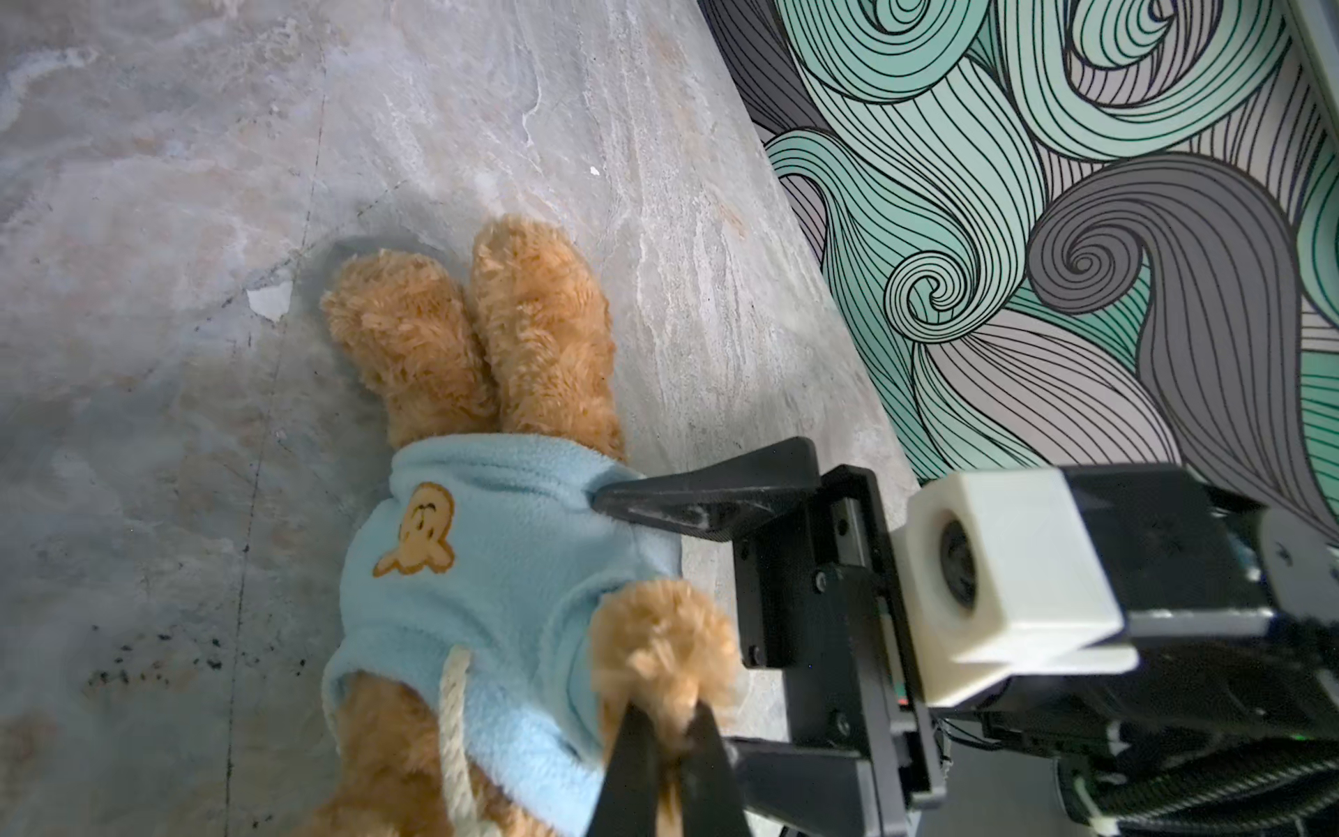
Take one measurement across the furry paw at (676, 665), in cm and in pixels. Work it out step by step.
True span ~ 2.6 cm
Opposite edges: (593, 674), (739, 659)
Span in the image = sqrt((739 - 593)**2 + (674 - 659)**2) = 147 px
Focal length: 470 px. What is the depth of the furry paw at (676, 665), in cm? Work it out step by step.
Distance from the camera = focal length * true span / span in the image = 470 * 2.6 / 147 = 8.3 cm
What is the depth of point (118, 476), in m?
0.17
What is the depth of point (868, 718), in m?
0.13
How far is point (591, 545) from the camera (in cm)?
15.5
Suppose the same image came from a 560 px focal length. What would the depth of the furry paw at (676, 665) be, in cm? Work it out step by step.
Distance from the camera = focal length * true span / span in the image = 560 * 2.6 / 147 = 9.9 cm
